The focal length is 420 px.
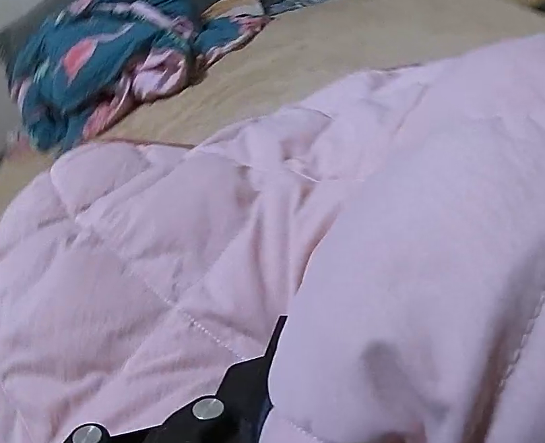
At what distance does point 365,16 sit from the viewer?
2.864 ft

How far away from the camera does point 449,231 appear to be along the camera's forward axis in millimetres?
57

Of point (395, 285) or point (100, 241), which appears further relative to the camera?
point (100, 241)

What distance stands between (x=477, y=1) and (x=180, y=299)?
0.854 metres

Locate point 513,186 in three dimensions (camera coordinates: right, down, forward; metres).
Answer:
(0.036, -0.006, 0.055)

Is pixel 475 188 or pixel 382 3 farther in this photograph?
pixel 382 3

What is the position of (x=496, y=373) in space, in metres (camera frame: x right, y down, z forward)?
(0.030, 0.021, 0.048)

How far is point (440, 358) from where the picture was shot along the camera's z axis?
0.169 ft

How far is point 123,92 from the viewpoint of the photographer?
0.972 metres

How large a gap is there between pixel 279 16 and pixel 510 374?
5.045 feet

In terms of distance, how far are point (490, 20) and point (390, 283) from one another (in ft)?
2.304

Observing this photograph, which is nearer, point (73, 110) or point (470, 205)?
point (470, 205)

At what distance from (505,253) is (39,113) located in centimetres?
151.9

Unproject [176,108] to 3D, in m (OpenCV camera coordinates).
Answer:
(-0.198, -0.222, 0.797)

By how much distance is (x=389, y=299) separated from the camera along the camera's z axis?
0.059m

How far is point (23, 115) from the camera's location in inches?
49.65

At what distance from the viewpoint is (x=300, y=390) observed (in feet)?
0.214

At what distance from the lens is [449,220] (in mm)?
58

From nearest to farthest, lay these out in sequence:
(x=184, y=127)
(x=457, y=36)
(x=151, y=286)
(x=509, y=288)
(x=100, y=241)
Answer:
1. (x=509, y=288)
2. (x=151, y=286)
3. (x=100, y=241)
4. (x=457, y=36)
5. (x=184, y=127)

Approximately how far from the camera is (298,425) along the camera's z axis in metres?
0.063

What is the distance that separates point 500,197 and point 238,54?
1.063 m

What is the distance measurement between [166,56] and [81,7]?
23.75 inches

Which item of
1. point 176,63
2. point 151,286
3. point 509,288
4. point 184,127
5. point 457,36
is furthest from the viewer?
point 176,63
